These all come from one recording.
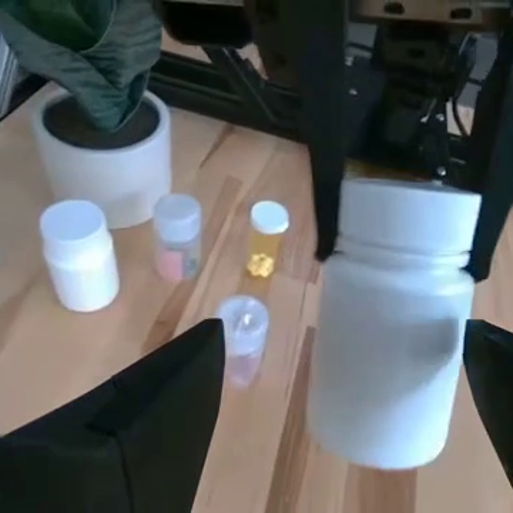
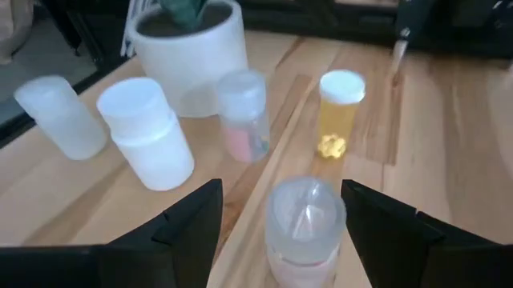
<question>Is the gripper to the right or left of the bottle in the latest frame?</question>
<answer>Right.</answer>
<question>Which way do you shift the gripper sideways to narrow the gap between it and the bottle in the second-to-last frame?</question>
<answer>Right.</answer>
